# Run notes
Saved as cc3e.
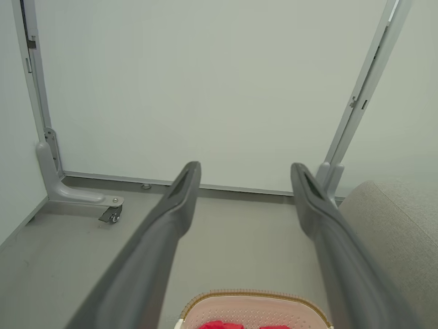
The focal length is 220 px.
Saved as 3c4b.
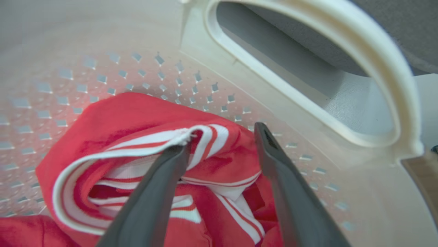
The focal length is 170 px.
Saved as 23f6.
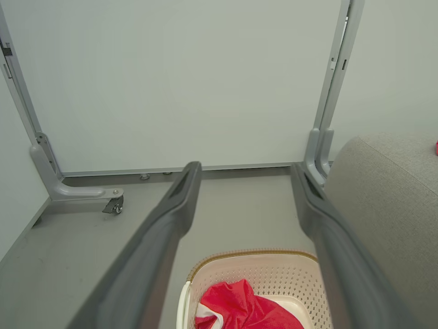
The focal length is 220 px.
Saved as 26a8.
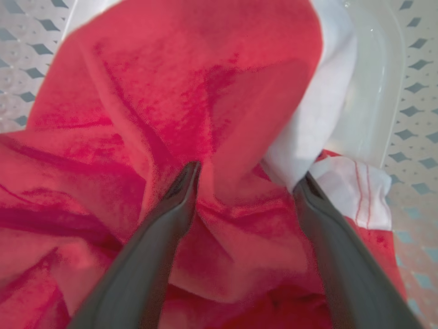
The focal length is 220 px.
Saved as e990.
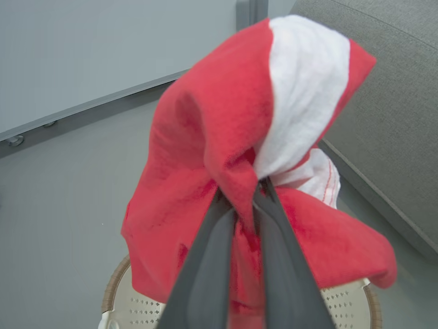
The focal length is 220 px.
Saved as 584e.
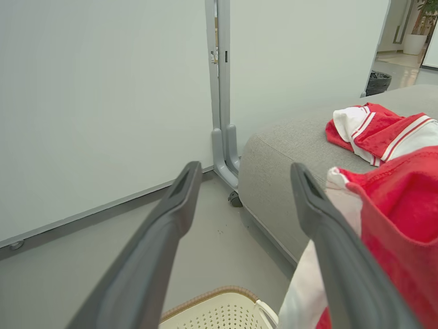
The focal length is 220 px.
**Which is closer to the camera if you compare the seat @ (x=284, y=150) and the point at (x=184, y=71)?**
seat @ (x=284, y=150)

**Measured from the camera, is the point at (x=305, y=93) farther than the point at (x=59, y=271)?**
yes

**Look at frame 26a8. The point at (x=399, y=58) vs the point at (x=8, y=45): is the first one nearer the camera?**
no

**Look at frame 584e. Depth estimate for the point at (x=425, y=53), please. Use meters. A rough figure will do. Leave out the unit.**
2.85

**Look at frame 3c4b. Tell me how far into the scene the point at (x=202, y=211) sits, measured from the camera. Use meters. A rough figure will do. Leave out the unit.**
0.11

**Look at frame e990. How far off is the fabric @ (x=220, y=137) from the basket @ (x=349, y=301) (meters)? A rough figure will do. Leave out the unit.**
0.33

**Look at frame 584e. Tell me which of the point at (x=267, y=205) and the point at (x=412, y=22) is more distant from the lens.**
point at (x=412, y=22)

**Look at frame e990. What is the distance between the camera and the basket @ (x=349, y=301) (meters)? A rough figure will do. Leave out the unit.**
0.28

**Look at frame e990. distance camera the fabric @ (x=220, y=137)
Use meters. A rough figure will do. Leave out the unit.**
0.07

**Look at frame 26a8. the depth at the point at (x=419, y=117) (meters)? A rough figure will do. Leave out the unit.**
0.12

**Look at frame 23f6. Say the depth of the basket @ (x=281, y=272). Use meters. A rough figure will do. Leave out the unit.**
0.51

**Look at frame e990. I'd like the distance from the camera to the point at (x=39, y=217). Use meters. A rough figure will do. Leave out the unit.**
0.51

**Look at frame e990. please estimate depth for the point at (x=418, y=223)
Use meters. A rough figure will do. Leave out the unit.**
0.31

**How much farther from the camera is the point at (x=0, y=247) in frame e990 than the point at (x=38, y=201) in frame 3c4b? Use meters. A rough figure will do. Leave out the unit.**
0.36

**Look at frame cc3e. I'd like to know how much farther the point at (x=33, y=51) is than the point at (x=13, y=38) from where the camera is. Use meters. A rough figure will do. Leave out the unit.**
0.13

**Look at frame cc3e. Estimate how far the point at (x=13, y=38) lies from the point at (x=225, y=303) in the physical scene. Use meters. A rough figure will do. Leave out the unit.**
0.73

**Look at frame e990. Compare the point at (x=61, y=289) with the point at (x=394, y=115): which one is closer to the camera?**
point at (x=394, y=115)

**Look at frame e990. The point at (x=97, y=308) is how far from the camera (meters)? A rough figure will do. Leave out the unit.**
0.41

